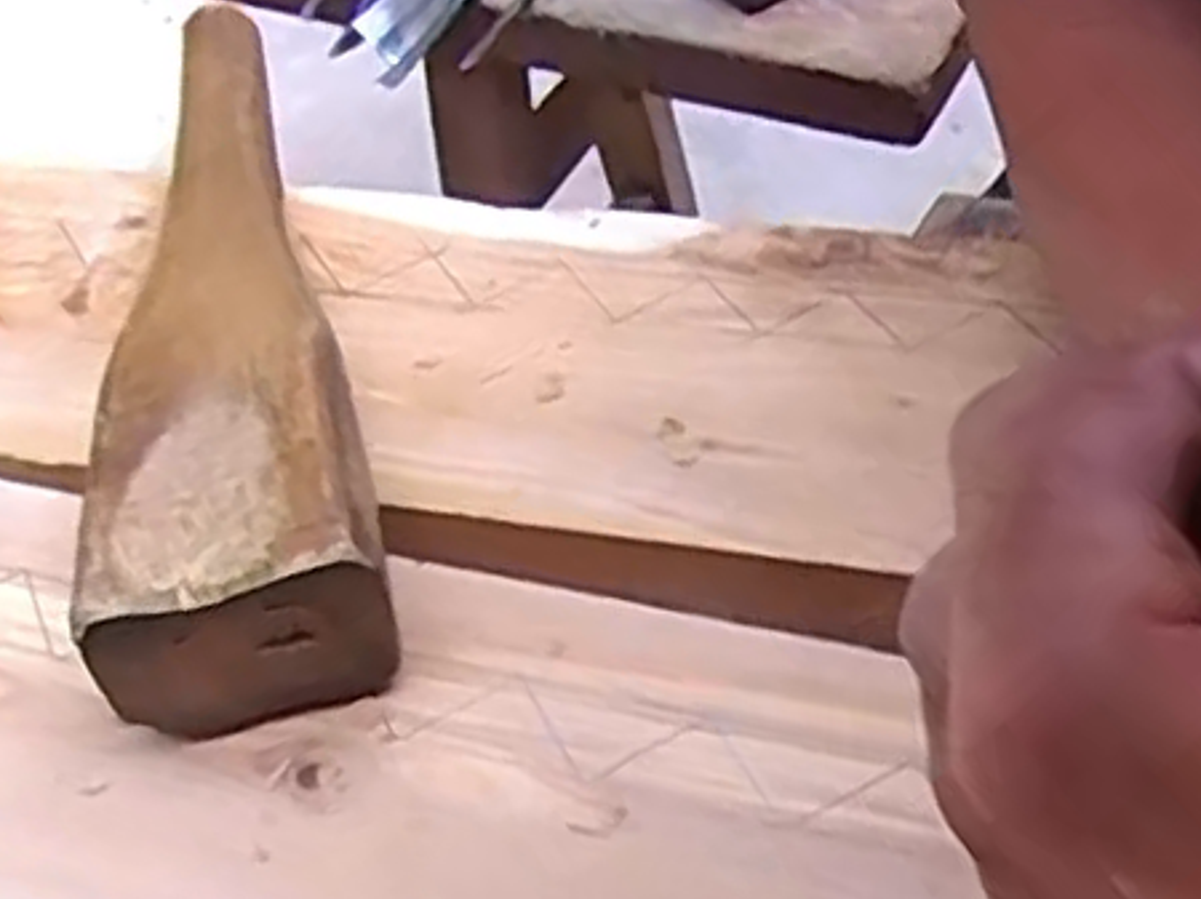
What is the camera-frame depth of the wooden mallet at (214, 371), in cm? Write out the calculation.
Edge pixels: (190, 15), (303, 713)
Physical size parallel to the image plane ≈ 19.6 cm
Size in pixels = √((303 − 190)² + (713 − 15)²) = 707 px
Focal length ≈ 1510 px
Depth = focal length × physical size / size in pixels = 1510 × 19.6 / 707 = 41.9 cm
